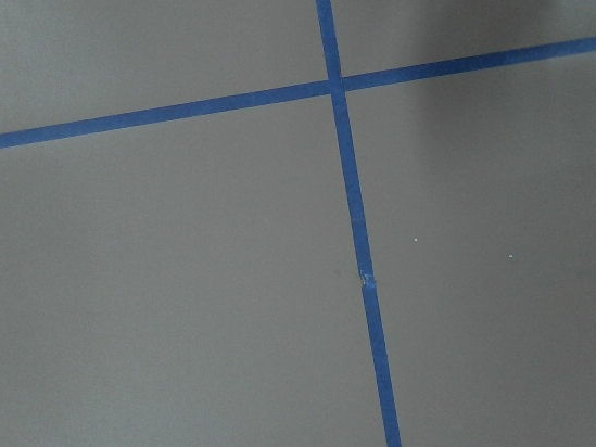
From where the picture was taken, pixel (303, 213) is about 13.8 in away.
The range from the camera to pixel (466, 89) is 13.7 in.
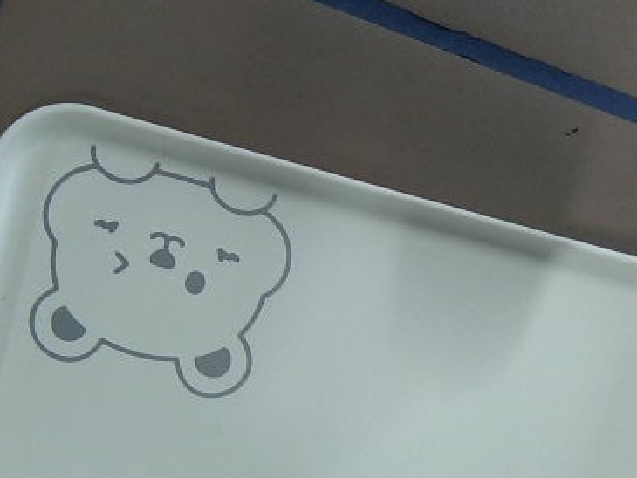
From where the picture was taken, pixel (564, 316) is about 13.4 in away.
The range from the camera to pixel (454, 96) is 13.4 in.
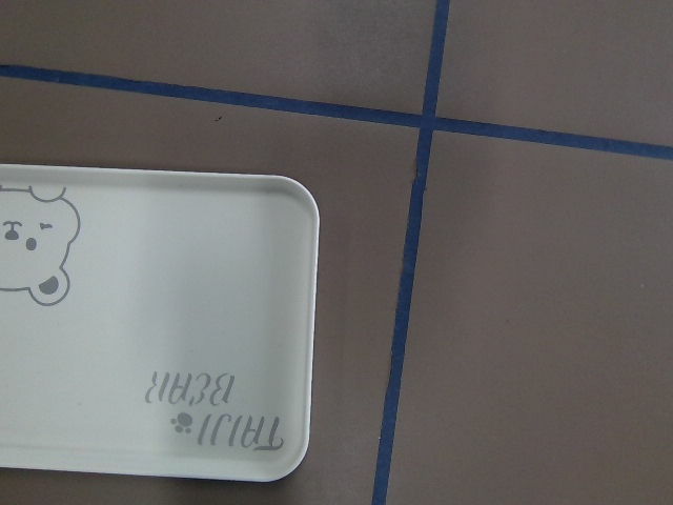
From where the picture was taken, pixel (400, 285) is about 14.5 in away.
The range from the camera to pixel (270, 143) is 14.7 in.
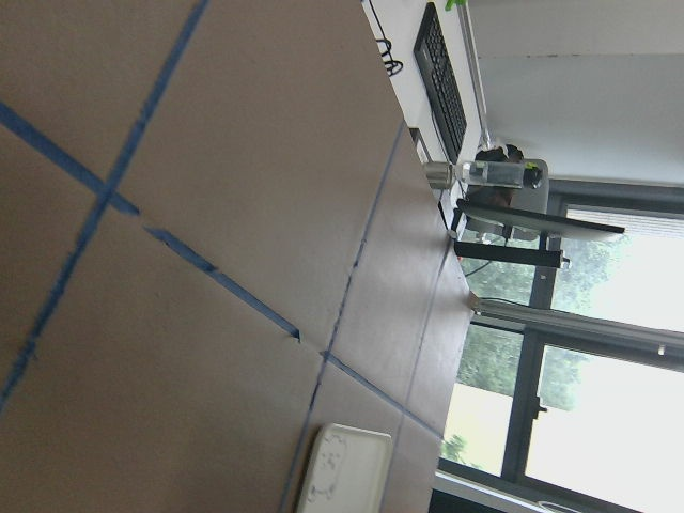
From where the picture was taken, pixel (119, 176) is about 13.9 in away.
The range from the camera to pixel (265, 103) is 19.2 in.
